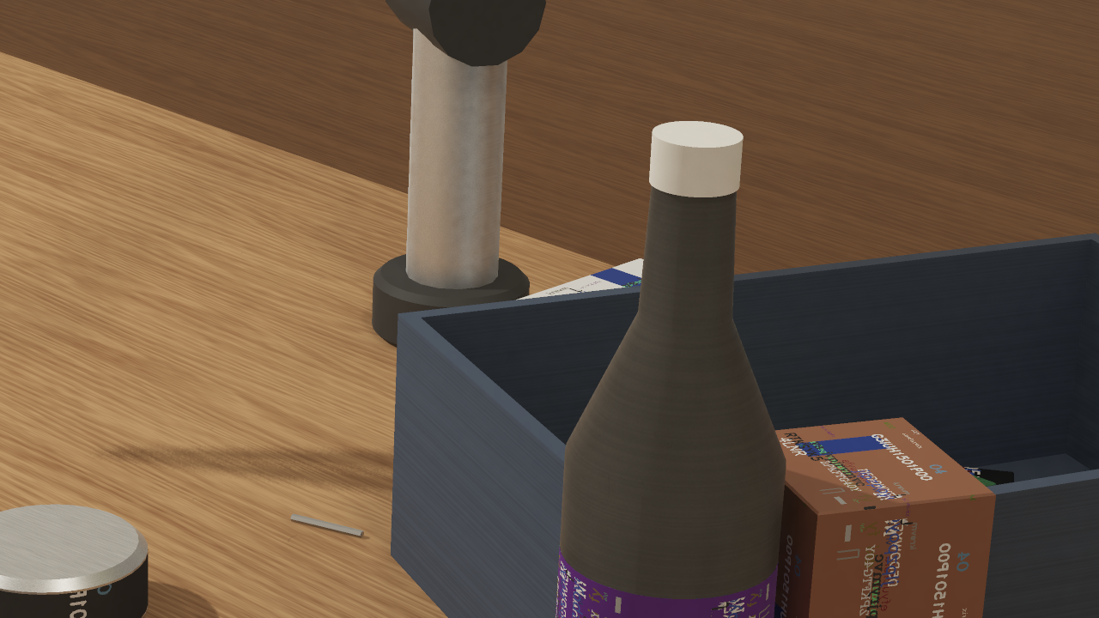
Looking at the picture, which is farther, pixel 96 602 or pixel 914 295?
pixel 914 295

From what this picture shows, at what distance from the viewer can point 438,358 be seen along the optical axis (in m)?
1.237

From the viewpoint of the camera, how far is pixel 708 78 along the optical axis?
481.4 centimetres

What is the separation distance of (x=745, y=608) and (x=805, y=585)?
3.1cm

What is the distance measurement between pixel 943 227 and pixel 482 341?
2.895 meters

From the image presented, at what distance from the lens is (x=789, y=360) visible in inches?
53.84

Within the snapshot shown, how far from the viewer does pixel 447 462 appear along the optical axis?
1240 mm

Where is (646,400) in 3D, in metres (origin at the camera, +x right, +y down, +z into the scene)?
(0.032, 0.030, 0.940)

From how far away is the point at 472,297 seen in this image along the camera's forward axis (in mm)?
1546

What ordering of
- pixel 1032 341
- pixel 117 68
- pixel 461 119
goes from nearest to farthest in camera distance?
1. pixel 1032 341
2. pixel 461 119
3. pixel 117 68

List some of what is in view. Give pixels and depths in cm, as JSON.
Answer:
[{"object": "bottle", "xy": [677, 421], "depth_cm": 93.7}]

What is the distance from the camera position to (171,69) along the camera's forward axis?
4.706 meters

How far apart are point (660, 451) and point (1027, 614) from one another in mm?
272

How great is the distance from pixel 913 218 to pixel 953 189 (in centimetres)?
17.0

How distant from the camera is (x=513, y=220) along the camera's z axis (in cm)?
405.8

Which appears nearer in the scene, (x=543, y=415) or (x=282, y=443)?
(x=543, y=415)

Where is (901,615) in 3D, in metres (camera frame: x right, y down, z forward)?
(0.124, 0.108, 0.995)

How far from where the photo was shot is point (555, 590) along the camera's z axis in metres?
1.149
